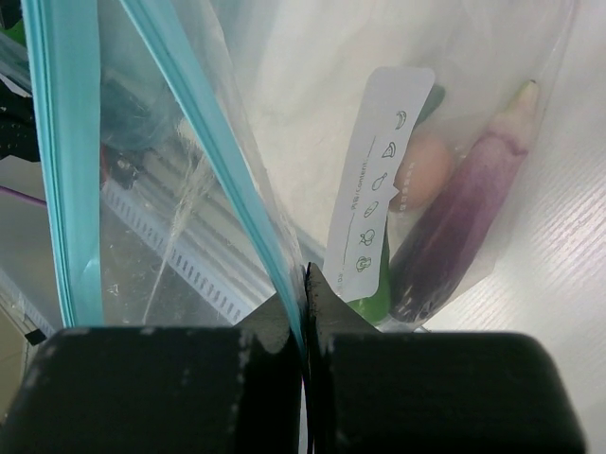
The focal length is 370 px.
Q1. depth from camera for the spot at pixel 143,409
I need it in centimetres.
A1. 2.8 centimetres

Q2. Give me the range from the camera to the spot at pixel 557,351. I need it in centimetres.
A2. 28.0 centimetres

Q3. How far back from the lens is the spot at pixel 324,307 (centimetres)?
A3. 9.4 centimetres

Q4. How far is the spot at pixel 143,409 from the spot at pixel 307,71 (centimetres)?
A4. 33.1 centimetres

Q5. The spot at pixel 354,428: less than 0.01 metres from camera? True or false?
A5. False

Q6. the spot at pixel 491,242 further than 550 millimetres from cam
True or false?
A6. False

